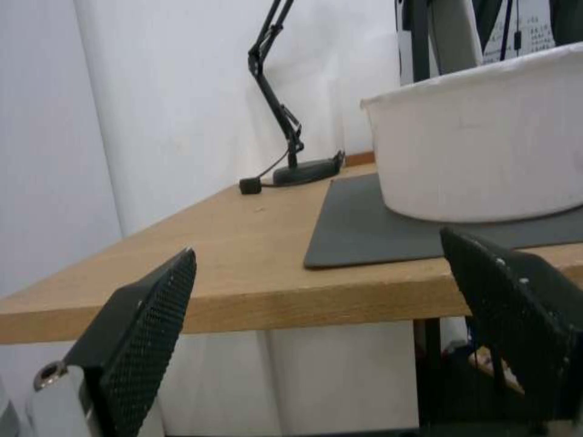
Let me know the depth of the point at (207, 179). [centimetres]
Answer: 91.9 centimetres
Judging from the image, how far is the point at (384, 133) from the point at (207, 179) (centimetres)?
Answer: 72.6 centimetres
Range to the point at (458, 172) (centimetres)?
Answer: 23.7 centimetres
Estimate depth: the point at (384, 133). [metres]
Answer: 0.285 metres
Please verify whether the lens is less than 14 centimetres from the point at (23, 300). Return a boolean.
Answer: False
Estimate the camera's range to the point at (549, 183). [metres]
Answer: 0.226 metres
